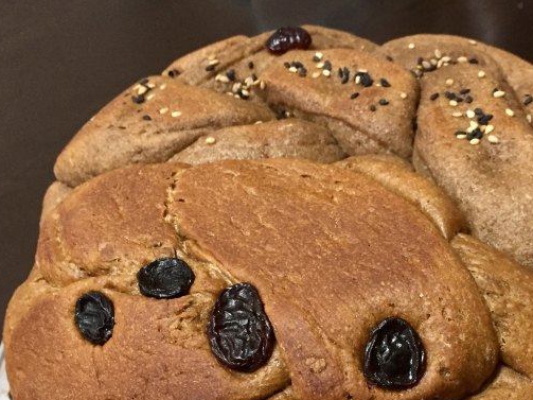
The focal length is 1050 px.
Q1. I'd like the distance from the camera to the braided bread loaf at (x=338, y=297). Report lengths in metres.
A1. I'd say 0.260 metres.

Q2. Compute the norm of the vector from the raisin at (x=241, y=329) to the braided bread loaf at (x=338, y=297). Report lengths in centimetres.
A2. Roughly 2.5 centimetres.

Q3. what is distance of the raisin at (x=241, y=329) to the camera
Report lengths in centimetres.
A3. It's about 26.0 centimetres away.

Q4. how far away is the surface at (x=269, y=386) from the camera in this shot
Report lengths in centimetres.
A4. 26.1 centimetres from the camera.

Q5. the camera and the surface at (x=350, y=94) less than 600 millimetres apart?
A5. Yes

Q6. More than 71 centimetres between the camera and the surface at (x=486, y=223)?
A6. No

